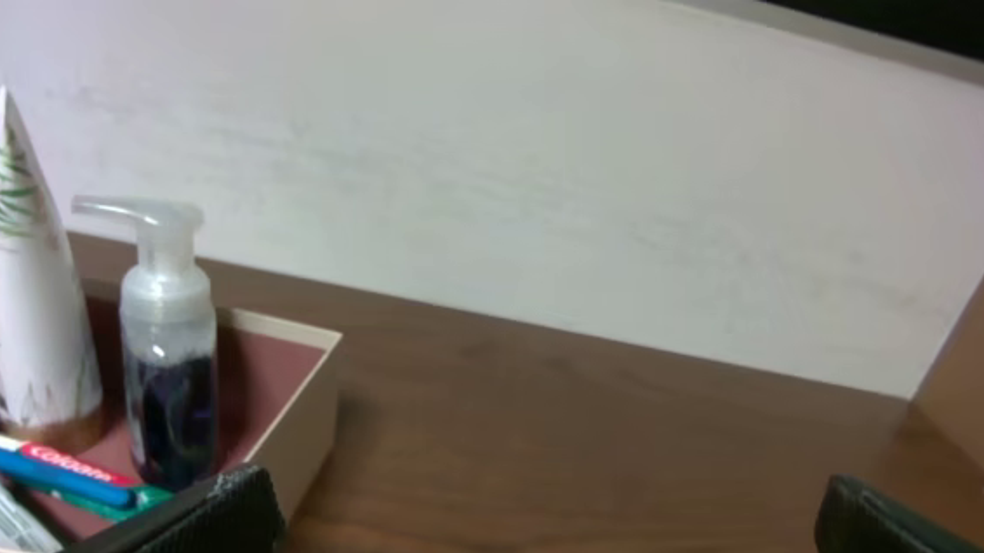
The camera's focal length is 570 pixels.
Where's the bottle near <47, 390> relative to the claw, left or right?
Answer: left
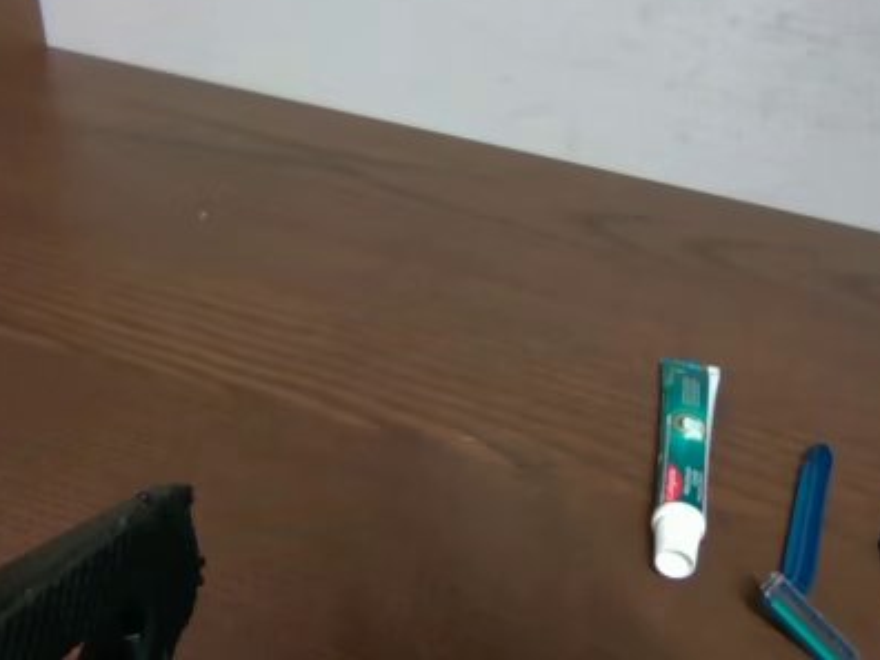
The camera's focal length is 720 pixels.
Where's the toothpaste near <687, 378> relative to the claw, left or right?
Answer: right
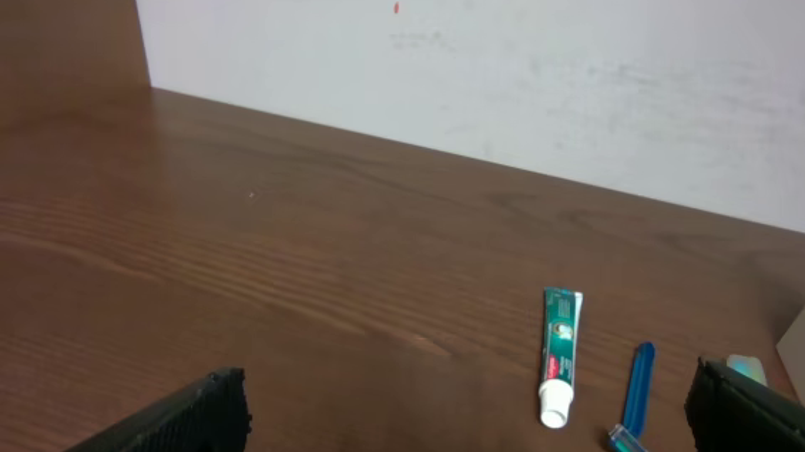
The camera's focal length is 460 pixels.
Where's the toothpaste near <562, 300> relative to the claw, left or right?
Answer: right
